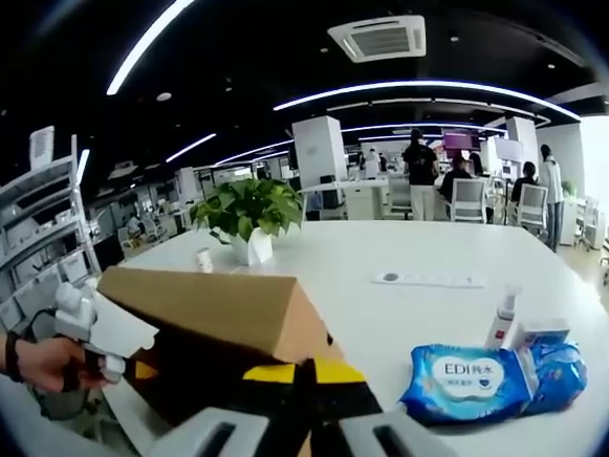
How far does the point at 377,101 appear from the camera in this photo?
14.707 ft

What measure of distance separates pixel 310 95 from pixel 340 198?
224.7 centimetres

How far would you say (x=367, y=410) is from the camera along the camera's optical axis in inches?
2.19

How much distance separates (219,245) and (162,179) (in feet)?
19.760

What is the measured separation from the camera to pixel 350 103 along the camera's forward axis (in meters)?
4.653

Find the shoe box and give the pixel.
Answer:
(211,309)

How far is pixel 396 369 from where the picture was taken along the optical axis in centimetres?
25.4

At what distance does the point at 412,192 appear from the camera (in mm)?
2550

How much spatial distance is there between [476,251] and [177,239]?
70.23 inches

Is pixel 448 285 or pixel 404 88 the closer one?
pixel 448 285

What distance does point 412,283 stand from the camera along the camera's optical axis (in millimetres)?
474

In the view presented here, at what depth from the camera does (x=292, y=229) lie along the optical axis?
1156mm

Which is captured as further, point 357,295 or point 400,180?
point 400,180

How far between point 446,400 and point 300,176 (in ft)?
18.851

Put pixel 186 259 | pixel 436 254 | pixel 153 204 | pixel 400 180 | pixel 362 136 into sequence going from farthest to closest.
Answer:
pixel 362 136, pixel 153 204, pixel 400 180, pixel 186 259, pixel 436 254

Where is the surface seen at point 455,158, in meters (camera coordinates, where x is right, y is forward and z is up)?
(1.890, 2.234, 0.948)

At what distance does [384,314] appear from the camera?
38.7 centimetres

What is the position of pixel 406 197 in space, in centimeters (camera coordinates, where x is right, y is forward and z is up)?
(143.7, 289.8, 47.0)
